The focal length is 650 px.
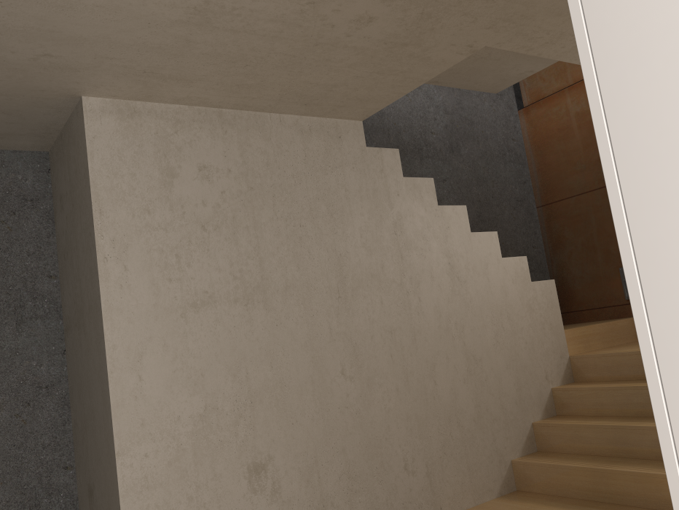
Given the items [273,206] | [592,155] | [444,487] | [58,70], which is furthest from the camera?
[592,155]

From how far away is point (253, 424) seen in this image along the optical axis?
3108 mm

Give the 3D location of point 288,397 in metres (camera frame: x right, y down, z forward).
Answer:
(-0.26, 0.71, 3.24)

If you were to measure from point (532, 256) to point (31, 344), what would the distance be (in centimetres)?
408

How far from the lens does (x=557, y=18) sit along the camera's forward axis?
9.39 feet

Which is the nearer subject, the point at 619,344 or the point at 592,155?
the point at 619,344

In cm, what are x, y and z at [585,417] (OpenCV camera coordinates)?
(154, 102, 407)

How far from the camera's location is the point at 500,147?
577 cm

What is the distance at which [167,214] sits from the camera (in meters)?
3.06

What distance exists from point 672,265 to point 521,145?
5.33 meters

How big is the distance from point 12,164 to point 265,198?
1.39 metres

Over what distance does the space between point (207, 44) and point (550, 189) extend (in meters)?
3.96

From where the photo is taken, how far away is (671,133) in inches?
33.2

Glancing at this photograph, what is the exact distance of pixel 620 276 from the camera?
524 cm

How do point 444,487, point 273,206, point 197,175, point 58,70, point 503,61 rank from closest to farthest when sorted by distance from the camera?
point 58,70 < point 197,175 < point 273,206 < point 444,487 < point 503,61

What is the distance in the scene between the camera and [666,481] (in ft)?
10.5

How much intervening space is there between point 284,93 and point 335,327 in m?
1.25

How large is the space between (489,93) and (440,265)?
2491 millimetres

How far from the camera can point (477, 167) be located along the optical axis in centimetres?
554

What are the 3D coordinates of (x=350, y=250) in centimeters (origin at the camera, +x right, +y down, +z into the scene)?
(6, -2, 362)

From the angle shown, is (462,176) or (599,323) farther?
(462,176)

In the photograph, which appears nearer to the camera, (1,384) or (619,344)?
(1,384)

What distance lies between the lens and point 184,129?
320 centimetres
